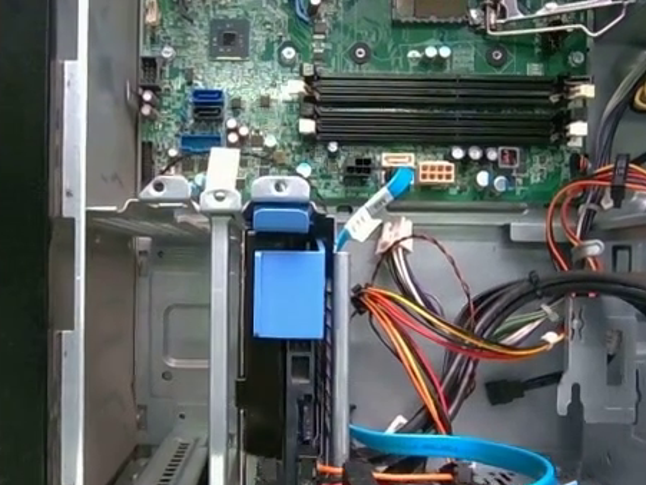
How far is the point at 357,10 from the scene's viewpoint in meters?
0.316

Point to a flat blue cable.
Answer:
(463, 449)

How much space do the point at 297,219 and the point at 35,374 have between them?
0.084 meters

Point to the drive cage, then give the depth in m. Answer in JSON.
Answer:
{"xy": [176, 346], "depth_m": 0.314}

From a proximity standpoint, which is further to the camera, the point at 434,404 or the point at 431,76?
the point at 431,76

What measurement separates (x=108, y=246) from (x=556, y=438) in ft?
0.877

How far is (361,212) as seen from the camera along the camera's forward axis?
26.1 centimetres

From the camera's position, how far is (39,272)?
0.147m

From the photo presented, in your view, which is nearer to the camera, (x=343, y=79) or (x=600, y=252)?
(x=600, y=252)

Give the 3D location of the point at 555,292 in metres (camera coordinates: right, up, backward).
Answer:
(0.108, -0.024, -0.273)

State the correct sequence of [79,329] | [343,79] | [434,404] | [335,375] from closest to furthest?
[79,329]
[335,375]
[434,404]
[343,79]

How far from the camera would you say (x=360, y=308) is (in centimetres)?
29.6

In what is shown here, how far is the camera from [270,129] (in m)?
0.309

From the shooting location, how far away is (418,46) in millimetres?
317

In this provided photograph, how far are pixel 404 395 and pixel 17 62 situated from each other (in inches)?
9.99

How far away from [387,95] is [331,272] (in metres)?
0.159

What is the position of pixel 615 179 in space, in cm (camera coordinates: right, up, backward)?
(13.9, 3.0, -28.1)

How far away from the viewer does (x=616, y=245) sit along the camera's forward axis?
28.8 cm

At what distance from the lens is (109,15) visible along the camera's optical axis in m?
0.257

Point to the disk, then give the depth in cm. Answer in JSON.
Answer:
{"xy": [291, 346], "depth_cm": 17.0}
